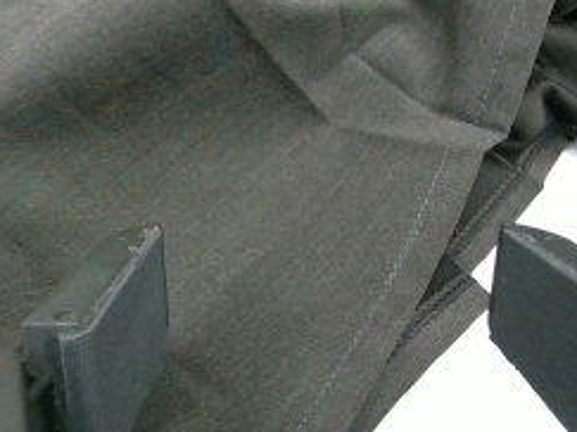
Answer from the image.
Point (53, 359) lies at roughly 67 mm from the camera.
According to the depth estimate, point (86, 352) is 67 mm from the camera.
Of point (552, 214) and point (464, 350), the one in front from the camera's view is point (464, 350).
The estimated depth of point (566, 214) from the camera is 218 mm.
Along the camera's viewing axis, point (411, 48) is 213 mm out.
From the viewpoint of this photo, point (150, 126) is 190 mm away.
